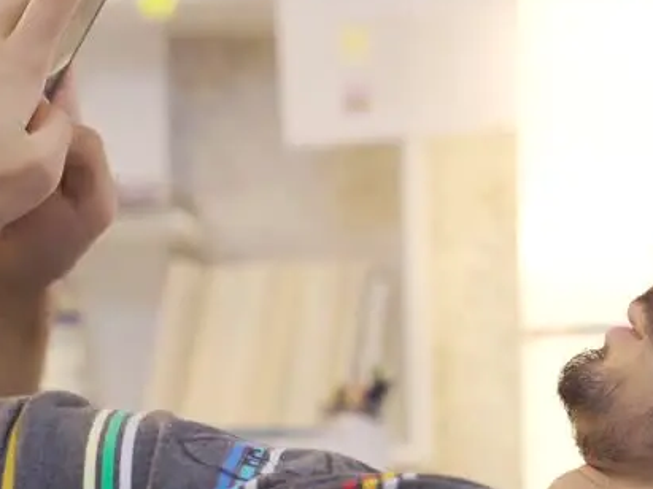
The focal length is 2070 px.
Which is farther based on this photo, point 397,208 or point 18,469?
point 397,208

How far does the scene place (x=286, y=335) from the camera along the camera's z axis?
278 cm

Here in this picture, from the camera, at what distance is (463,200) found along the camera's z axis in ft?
9.74

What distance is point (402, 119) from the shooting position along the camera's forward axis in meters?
2.81

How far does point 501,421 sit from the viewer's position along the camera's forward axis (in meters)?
2.93

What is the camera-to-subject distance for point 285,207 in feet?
9.82

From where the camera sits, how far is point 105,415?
108cm

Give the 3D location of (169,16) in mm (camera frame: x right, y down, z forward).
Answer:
(-214, -310, 2812)

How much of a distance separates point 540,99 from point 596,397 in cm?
141

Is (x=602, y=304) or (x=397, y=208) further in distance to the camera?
(x=397, y=208)

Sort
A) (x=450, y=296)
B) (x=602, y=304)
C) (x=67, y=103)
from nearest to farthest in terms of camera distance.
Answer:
(x=67, y=103) < (x=602, y=304) < (x=450, y=296)

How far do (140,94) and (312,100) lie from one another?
310 millimetres

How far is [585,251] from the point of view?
2496 mm

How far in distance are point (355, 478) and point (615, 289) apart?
1.53 metres

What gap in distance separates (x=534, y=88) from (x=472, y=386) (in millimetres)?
552

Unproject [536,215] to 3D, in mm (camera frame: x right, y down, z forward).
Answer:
(257, -36, 2536)

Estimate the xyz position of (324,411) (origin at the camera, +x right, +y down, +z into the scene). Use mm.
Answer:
(-2, 221, 2737)

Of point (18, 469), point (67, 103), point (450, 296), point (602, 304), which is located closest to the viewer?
point (18, 469)

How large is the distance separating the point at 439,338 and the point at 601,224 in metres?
0.52

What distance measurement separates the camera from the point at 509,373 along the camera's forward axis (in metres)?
2.94

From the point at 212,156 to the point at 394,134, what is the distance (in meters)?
0.33

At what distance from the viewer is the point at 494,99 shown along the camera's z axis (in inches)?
110
